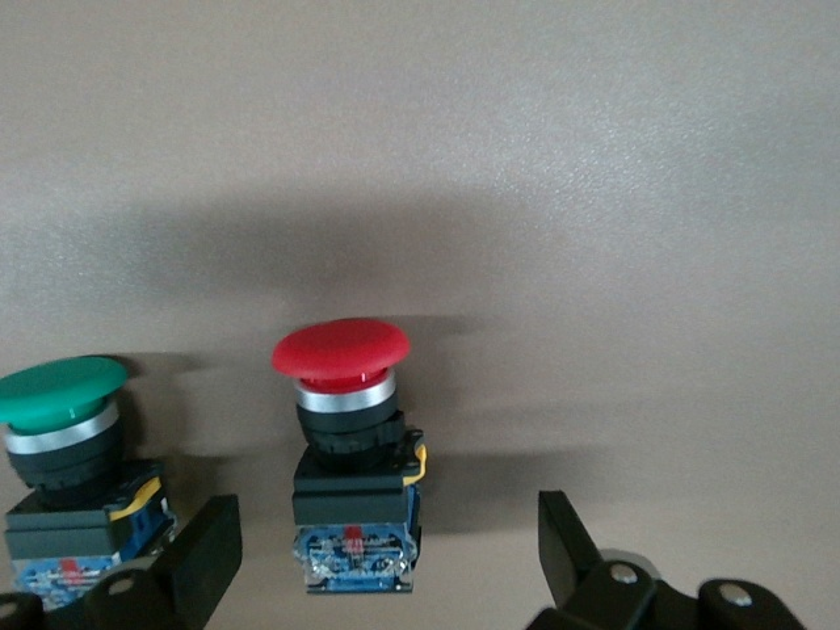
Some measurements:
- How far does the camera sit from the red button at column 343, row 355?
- around 14.4 centimetres
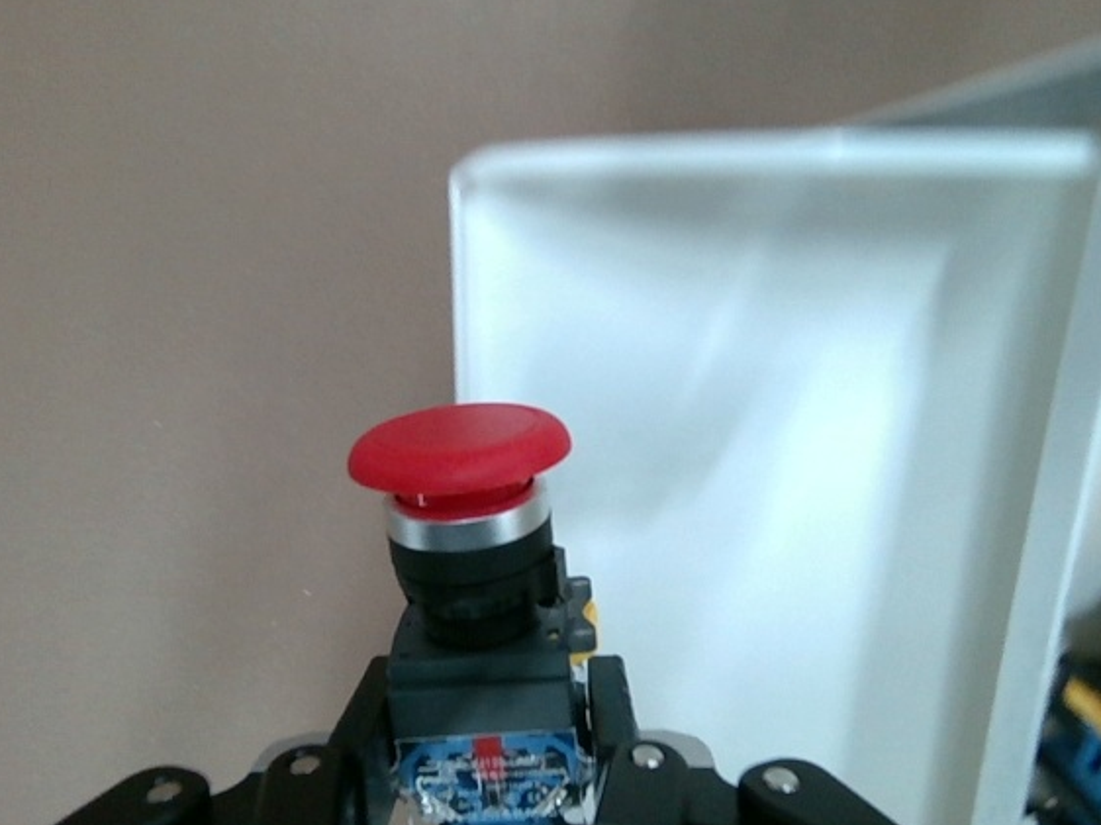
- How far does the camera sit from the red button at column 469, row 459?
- around 13.1 centimetres
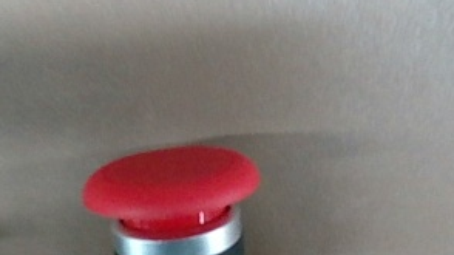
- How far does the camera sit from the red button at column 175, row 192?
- around 13.0 centimetres
